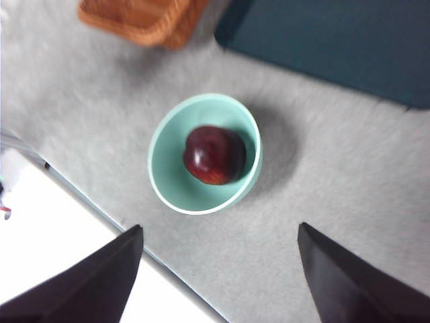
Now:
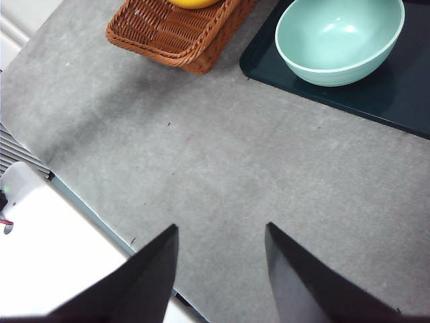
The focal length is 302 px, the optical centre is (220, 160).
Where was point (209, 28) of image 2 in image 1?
[177, 2]
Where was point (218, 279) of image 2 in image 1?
[203, 252]
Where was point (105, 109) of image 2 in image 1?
[85, 91]
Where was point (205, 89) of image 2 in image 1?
[182, 65]
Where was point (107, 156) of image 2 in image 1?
[92, 139]
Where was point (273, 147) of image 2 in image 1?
hidden
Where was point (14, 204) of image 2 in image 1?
[9, 190]
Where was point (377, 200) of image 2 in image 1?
[349, 169]
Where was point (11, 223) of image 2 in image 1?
[9, 210]
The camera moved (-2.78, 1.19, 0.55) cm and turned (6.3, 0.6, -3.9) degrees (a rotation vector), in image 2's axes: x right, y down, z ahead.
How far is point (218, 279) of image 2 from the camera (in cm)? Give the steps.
Match in image 1: (203, 252)
Lens distortion: small
Corrected for the turn = (203, 252) rotated by (-6.3, -0.6, 3.9) degrees = (191, 288)
Shift in x = 191 - 218 = -27 px
Pixels from centre = 191 - 220 = -29 px
Depth = (focal length × move right - pixels from centre × move ahead) / shift = (302 × (-2.78) - (-29) × 0.55) / (-27) = (-839.56 - (-15.95)) / (-27) = -823.61 / (-27) = 30.5 cm
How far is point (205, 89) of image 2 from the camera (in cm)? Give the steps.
Match in image 1: (182, 65)
Lens distortion: small
Corrected for the turn = (182, 65) rotated by (-6.3, -0.6, 3.9) degrees = (185, 98)
Shift in x = 185 - 205 = -20 px
Pixels from centre = 185 - 220 = -35 px
Depth = (focal length × move right - pixels from centre × move ahead) / shift = (302 × (-2.78) - (-35) × 0.55) / (-20) = (-839.56 - (-19.25)) / (-20) = -820.31 / (-20) = 41.0 cm
